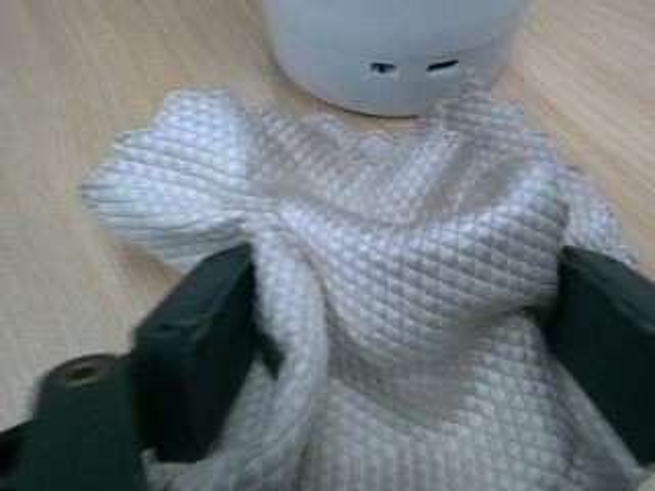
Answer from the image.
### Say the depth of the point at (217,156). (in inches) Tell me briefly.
Roughly 3.4 in from the viewpoint.

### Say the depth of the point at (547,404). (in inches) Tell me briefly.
Roughly 2.9 in from the viewpoint.

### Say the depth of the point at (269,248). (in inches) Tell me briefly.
Roughly 3.2 in from the viewpoint.

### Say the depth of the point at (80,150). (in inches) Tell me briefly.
Roughly 5.5 in from the viewpoint.

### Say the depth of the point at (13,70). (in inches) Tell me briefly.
Roughly 6.1 in from the viewpoint.

